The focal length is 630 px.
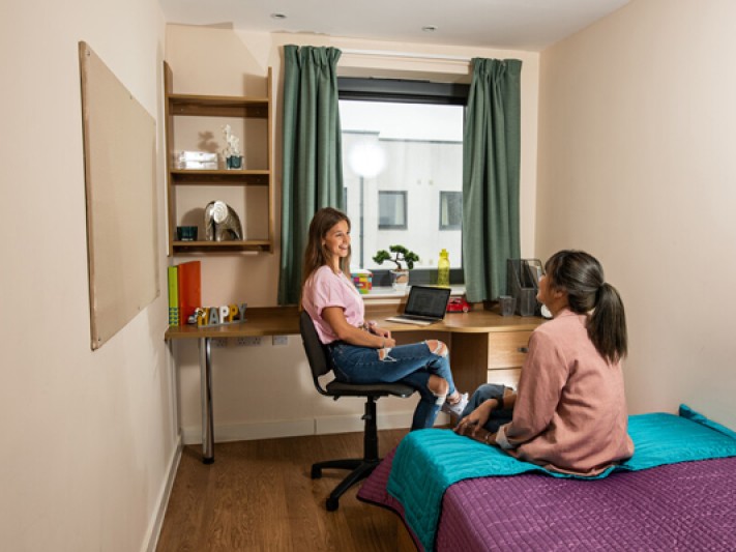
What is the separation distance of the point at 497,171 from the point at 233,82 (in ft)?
5.56

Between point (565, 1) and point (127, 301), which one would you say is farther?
point (565, 1)

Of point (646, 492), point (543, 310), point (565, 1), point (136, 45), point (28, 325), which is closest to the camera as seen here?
point (28, 325)

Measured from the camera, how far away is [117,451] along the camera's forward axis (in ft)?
6.68

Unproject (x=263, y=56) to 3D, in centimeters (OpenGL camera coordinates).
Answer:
(-61, 129, -371)

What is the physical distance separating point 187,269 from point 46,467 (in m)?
2.27

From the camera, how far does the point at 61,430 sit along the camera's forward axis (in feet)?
4.67

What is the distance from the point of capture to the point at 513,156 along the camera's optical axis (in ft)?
13.1

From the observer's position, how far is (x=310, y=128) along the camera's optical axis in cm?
365

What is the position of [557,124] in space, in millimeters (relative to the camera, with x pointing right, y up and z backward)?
(1176, 938, -3883)

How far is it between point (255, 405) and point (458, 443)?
1873mm

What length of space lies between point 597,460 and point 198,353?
2.45m

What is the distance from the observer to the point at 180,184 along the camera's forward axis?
3.65 m

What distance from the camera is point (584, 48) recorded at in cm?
357

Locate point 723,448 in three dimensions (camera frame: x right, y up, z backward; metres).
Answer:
(1.36, -0.66, -2.38)

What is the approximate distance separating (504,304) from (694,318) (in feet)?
4.01

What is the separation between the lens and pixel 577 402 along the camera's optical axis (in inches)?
83.4

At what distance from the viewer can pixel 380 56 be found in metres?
3.85

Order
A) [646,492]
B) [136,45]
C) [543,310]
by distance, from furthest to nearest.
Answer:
[543,310] → [136,45] → [646,492]

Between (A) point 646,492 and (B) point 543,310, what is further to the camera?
(B) point 543,310

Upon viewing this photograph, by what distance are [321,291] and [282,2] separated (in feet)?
4.87

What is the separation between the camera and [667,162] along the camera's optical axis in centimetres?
292

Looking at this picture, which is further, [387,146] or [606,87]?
[387,146]
